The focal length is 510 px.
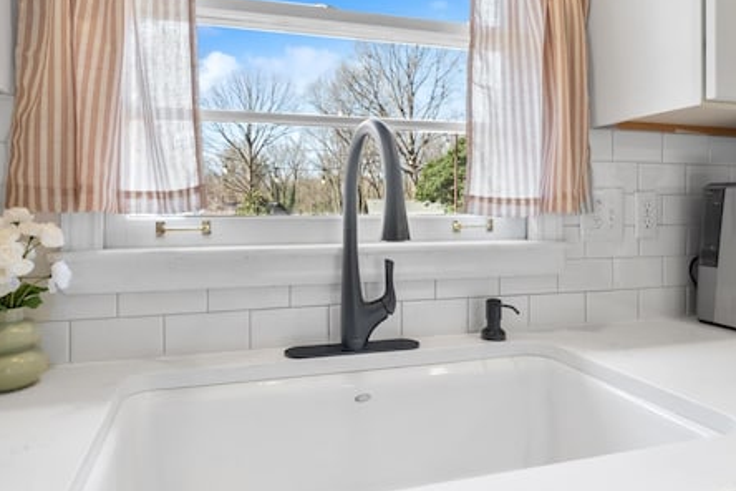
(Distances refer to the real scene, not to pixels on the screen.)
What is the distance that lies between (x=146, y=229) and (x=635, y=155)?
1291mm

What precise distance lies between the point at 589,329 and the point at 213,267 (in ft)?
3.12

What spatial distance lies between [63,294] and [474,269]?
89 centimetres

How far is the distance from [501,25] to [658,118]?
1.57 feet

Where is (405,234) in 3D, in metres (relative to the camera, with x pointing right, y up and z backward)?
(0.06, 0.02, -0.89)

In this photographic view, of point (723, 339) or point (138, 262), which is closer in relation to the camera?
point (138, 262)

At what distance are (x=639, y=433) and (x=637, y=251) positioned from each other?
728 mm

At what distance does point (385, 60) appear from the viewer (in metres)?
1.39

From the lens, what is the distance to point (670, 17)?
1.19m

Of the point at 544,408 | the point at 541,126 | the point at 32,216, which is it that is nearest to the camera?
the point at 32,216

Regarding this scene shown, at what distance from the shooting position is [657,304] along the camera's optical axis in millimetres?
1464

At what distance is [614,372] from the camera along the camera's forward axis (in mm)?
962

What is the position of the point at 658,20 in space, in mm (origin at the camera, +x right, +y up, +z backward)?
(678, 521, -1216)

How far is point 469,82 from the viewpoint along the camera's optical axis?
129 centimetres

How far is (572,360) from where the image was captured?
109 cm

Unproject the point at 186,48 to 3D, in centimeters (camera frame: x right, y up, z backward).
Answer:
(-38, 40, -108)

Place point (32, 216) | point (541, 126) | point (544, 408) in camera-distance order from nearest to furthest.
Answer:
1. point (32, 216)
2. point (544, 408)
3. point (541, 126)

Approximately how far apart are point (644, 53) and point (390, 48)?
0.62 metres

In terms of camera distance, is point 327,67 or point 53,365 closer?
point 53,365

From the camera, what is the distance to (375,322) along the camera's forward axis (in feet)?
3.48

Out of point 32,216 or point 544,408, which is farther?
point 544,408

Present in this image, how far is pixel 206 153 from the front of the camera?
1.23 meters

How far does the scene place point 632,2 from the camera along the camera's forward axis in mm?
1295
